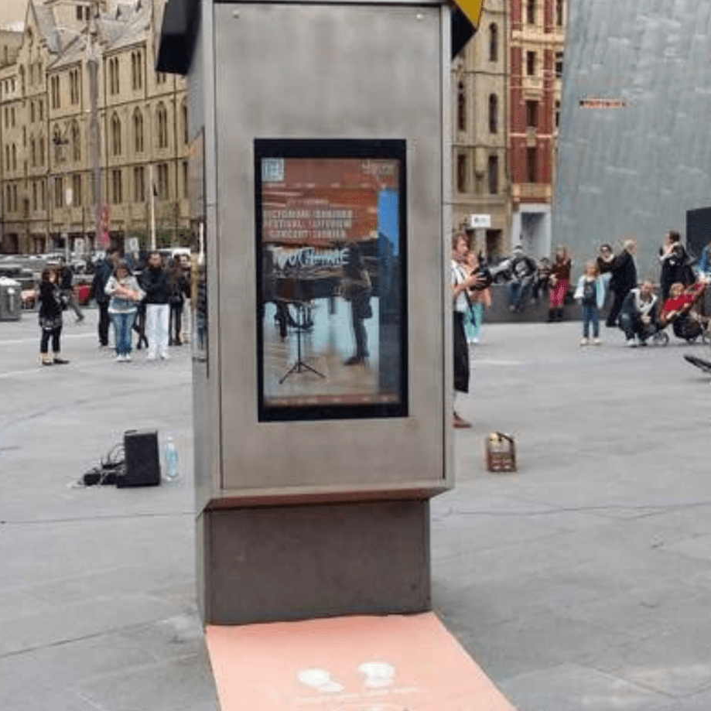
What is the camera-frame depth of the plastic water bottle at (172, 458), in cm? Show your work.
Edge pixels: (170, 434), (170, 482)
Actual span across the line of sight ≈ 35.6 cm
Span in pixels = 482 - 434 = 48 px
Focal length ≈ 1290 px
Distance from the camera = focal length * actual span / span in pixels = 1290 * 35.6 / 48 = 956.8 cm
